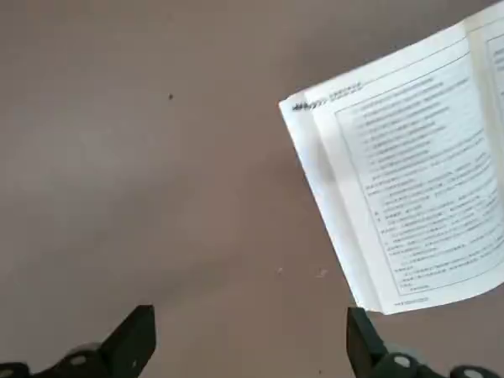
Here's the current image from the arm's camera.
The gripper should point straight at the book. How far must it move in each in-plane direction?
A: left: 4.9 inches; down: 3.4 inches
B: right: 4.9 inches; up: 3.4 inches
C: right: 4.9 inches; down: 3.4 inches
D: left: 4.9 inches; up: 3.4 inches
B
Find the distance between the book and the camera.
A: 19.5 inches
B: 5.6 inches
C: 36.3 inches
D: 10.4 inches
D
